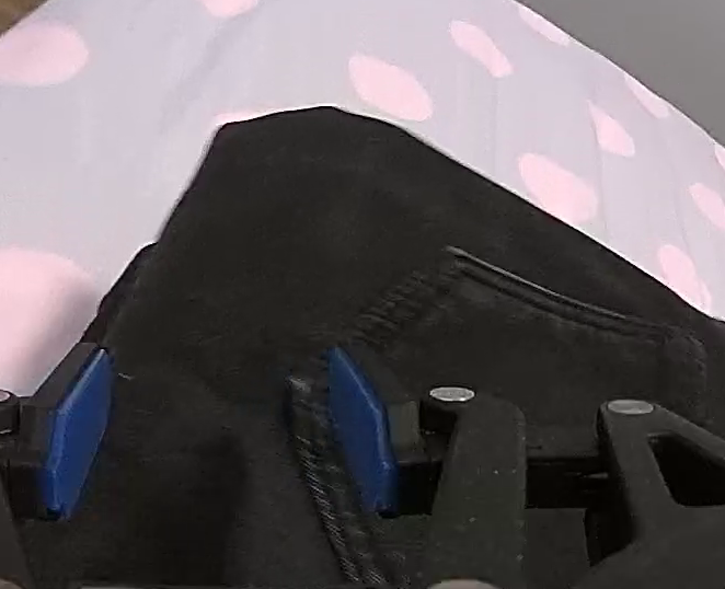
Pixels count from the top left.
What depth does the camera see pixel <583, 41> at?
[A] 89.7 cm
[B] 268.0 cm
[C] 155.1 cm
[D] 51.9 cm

[C] 155.1 cm

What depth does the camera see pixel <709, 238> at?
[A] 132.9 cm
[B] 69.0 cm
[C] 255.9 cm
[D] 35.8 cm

[B] 69.0 cm

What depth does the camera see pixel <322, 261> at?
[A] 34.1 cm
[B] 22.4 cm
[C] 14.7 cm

[B] 22.4 cm

